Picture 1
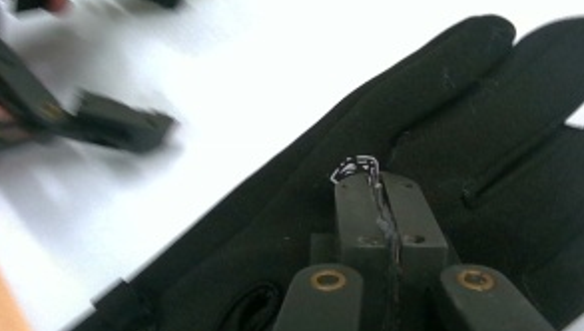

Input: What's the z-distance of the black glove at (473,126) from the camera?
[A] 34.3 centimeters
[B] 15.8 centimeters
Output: B
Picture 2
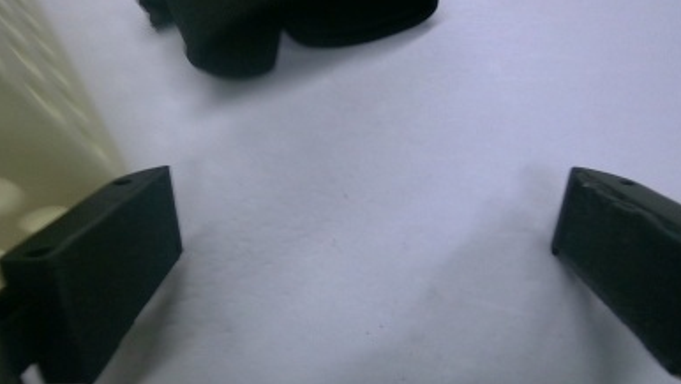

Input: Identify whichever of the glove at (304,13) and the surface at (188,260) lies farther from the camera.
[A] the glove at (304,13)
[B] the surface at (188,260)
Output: A
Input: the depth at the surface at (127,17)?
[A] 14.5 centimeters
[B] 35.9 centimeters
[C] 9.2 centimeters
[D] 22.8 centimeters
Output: A
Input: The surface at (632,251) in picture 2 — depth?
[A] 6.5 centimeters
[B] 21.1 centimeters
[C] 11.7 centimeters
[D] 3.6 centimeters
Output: A
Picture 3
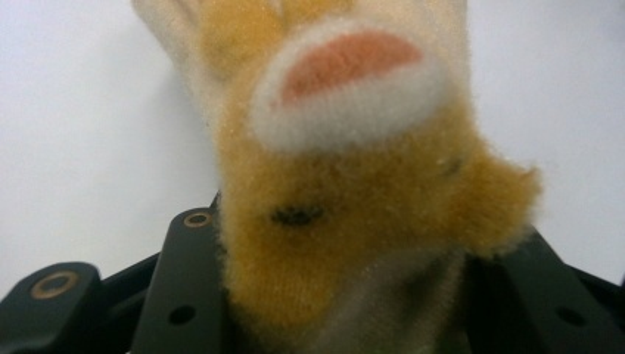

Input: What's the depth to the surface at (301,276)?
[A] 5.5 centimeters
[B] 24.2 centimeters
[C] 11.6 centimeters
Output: A
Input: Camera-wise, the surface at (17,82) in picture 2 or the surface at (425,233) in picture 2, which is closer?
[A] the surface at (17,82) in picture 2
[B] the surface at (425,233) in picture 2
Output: A
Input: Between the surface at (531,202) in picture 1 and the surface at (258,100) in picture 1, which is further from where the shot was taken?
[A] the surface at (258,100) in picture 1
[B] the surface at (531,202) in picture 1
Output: A
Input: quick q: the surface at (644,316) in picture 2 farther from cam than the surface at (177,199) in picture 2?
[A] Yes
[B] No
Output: B
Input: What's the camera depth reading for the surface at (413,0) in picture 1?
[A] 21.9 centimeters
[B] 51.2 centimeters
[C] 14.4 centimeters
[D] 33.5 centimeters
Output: A
